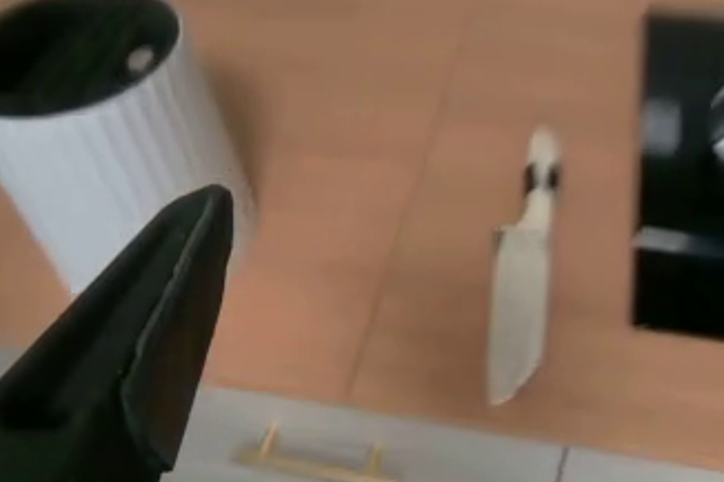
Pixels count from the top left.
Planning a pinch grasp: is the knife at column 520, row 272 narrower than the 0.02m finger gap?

No.

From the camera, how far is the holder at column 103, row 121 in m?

That's 0.401m.

